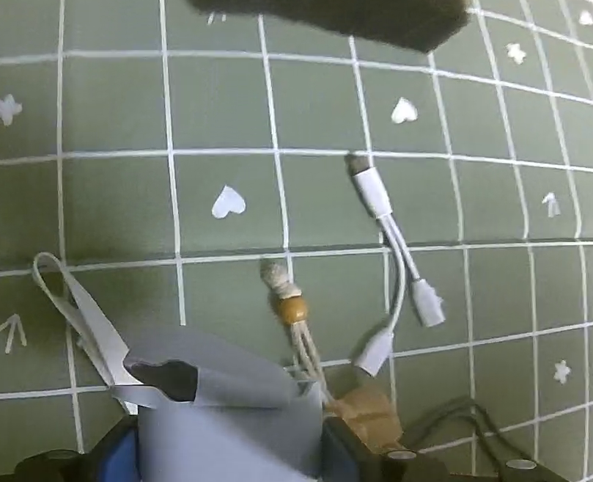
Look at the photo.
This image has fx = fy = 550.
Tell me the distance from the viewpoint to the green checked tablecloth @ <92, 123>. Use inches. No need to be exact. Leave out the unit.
9

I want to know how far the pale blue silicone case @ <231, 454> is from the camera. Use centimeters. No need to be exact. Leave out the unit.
13

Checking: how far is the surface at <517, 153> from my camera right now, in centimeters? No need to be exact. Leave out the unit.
30

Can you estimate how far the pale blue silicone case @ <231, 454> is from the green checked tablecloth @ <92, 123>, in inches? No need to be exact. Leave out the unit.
6

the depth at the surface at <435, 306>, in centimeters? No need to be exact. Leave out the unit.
26

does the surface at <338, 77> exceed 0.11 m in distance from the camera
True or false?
true

